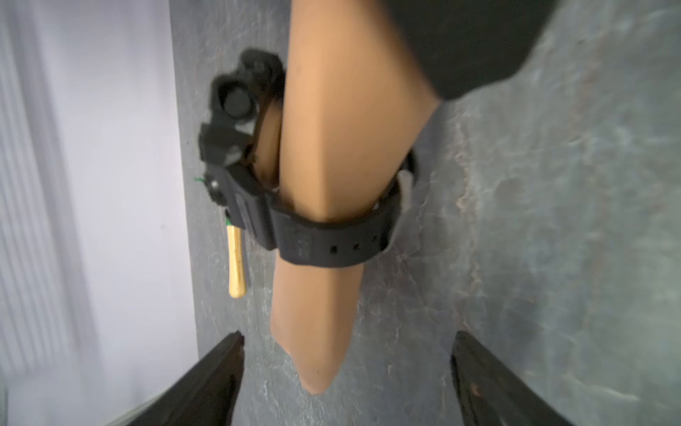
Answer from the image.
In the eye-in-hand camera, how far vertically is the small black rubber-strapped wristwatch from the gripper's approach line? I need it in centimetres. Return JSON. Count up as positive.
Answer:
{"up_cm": 5.1}
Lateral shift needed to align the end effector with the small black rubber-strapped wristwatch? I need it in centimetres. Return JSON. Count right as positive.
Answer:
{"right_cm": -0.9}
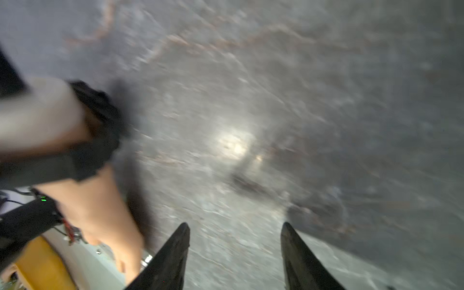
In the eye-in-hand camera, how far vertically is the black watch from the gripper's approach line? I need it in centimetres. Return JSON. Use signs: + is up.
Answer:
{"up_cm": 2.9}
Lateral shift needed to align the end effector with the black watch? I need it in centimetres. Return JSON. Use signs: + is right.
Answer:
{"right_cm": -10.1}
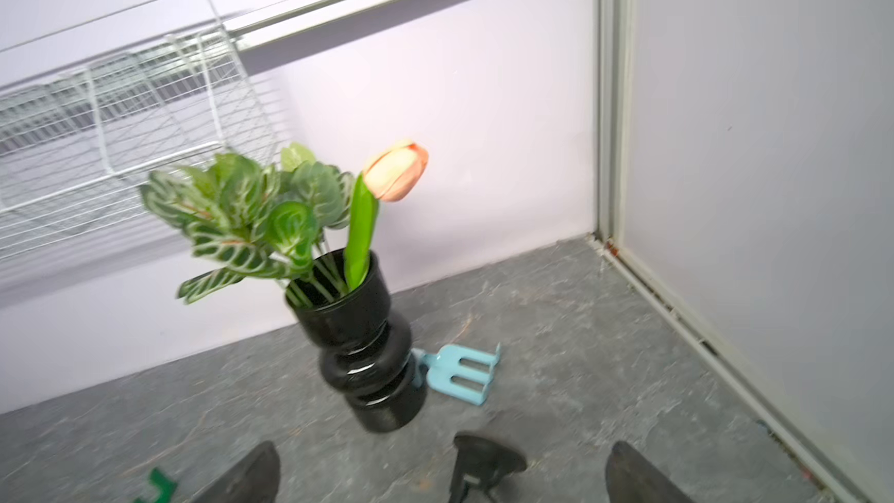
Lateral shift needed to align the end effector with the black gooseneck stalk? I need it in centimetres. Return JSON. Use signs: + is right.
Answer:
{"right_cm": 3.9}
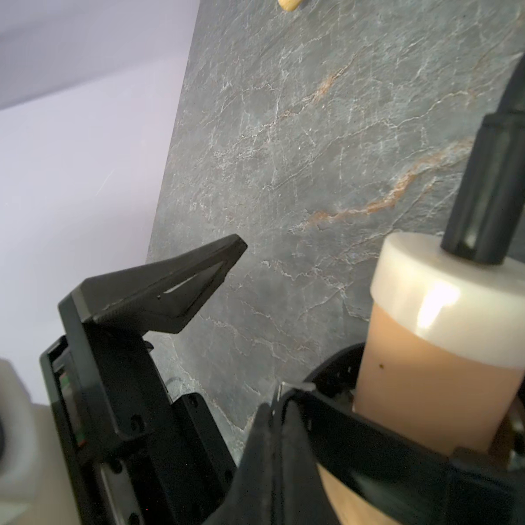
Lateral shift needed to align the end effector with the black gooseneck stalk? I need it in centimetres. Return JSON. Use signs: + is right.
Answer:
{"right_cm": 5.2}
